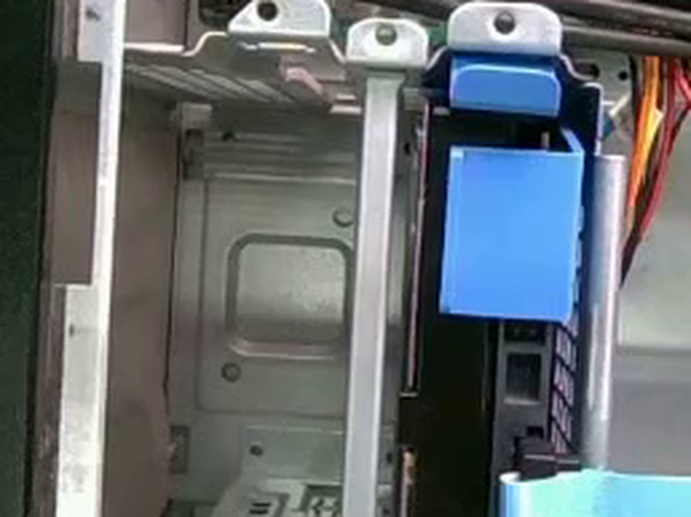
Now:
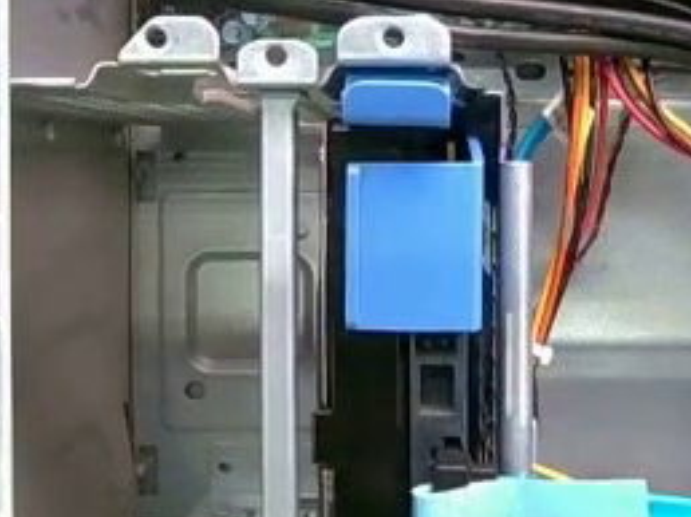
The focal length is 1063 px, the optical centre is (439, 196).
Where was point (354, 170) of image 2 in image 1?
[458, 153]
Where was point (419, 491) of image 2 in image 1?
[506, 479]
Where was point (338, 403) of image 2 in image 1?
[423, 386]
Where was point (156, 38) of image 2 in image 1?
[266, 11]
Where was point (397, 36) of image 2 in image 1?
[508, 22]
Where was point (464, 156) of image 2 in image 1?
[562, 147]
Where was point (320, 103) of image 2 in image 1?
[416, 87]
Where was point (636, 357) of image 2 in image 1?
[672, 363]
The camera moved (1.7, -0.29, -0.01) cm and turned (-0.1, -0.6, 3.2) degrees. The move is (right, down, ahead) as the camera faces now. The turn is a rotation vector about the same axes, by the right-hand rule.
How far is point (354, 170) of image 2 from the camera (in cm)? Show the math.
In image 1: (458, 153)
Lens distortion: small
With the camera's turn undone = (458, 153) rotated by (0.1, 0.6, -3.2) degrees = (467, 150)
Shift in x = 467 - 354 = 113 px
Pixels from centre = 467 - 439 = 28 px
Depth = (focal length * move right - pixels from centre * move ahead) / shift = (1063 * 1.7 - 28 * (-0.01)) / 113 = (1807.1 - (-0.28)) / 113 = 1807.38 / 113 = 16.0 cm
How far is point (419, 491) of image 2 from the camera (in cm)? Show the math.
In image 1: (506, 479)
Lens distortion: small
With the camera's turn undone = (506, 479) rotated by (0.1, 0.6, -3.2) degrees = (533, 473)
Shift in x = 533 - 419 = 114 px
Pixels from centre = 533 - 439 = 94 px
Depth = (focal length * move right - pixels from centre * move ahead) / shift = (1063 * 1.7 - 94 * (-0.01)) / 114 = (1807.1 - (-0.94)) / 114 = 1808.04 / 114 = 15.9 cm
